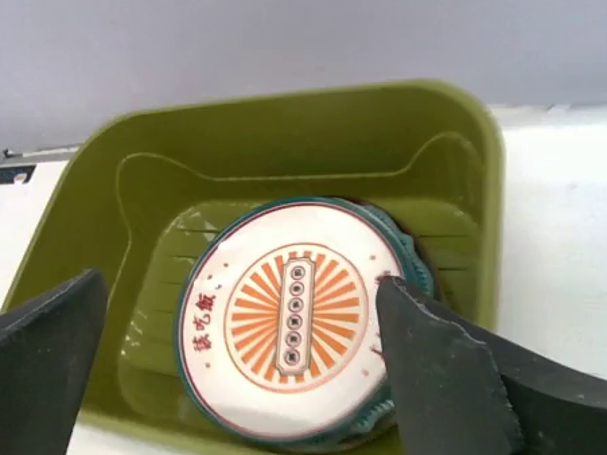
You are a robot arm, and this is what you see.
The distance between the lens and the spot at x=108, y=323 is 51.7 cm.
From the camera's viewpoint, the farther of the spot at x=37, y=384 and the spot at x=506, y=85 is the spot at x=506, y=85.
The spot at x=551, y=140 lies at roughly 51.0 cm from the camera.
The distance between the lens and the spot at x=294, y=183 is 52.7 cm.
Along the camera's viewing axis, the spot at x=119, y=178 is 52.2 cm out.
